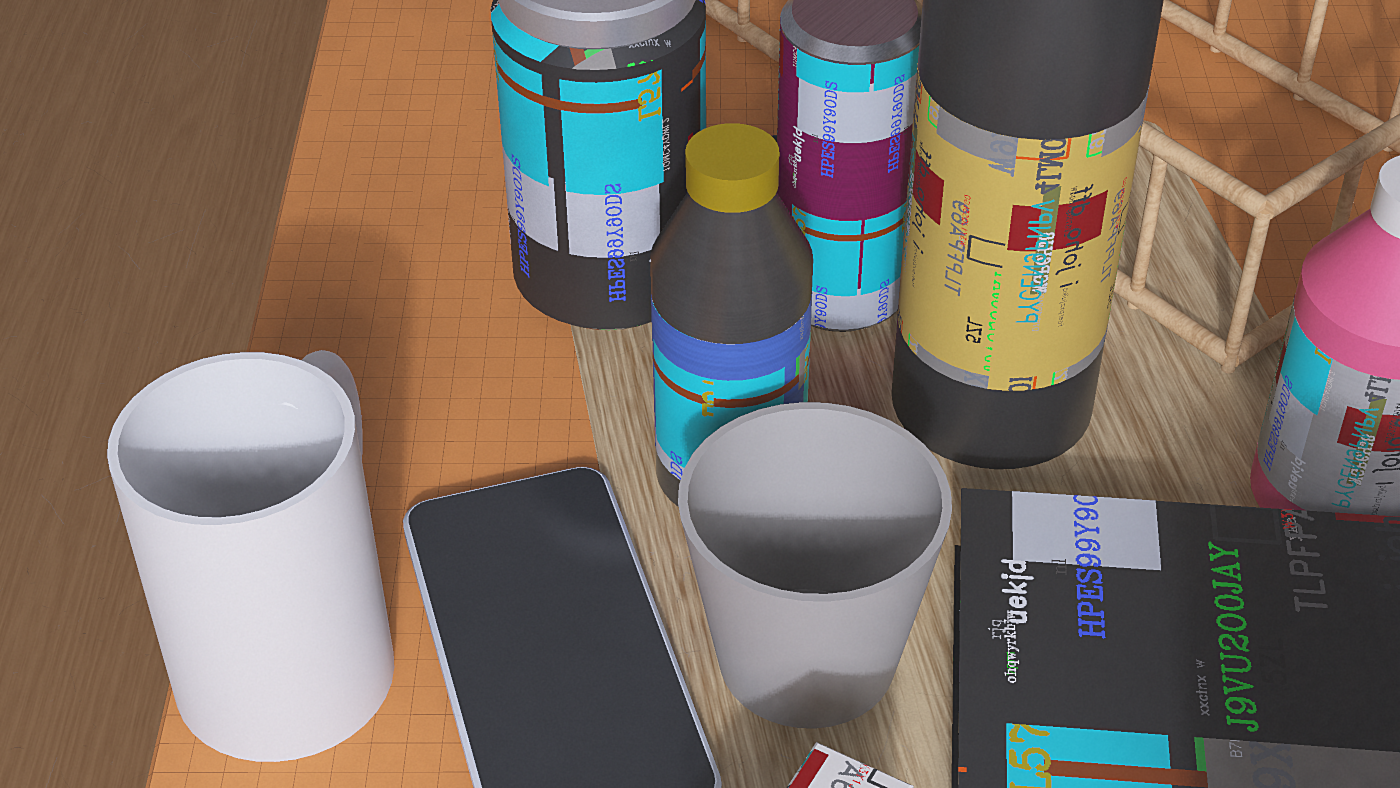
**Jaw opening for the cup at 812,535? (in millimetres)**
~79 mm

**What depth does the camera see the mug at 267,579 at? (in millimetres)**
~623 mm

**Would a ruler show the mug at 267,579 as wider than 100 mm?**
no

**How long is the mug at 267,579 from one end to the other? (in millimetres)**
~133 mm

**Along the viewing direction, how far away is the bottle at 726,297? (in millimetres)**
~684 mm

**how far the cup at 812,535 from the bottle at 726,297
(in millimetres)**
~89 mm

